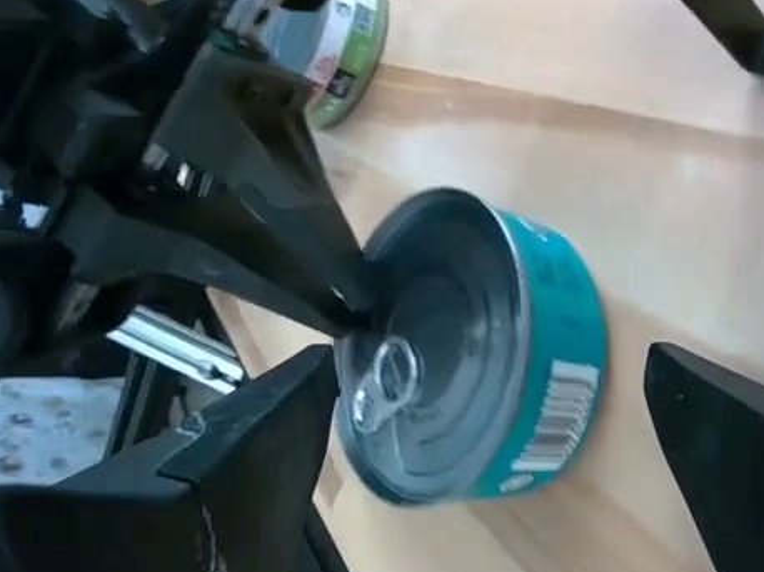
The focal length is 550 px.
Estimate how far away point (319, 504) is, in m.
0.232
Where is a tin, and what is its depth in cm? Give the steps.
Location: (474, 366)
Endpoints: (471, 195), (471, 499)
Apparent size = 499 - 195 = 304 px
Real size ≈ 7.5 cm
Depth = focal length * real size / apparent size = 550 * 7.5 / 304 = 13.6 cm
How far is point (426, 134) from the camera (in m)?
0.223
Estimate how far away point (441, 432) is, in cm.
13.8
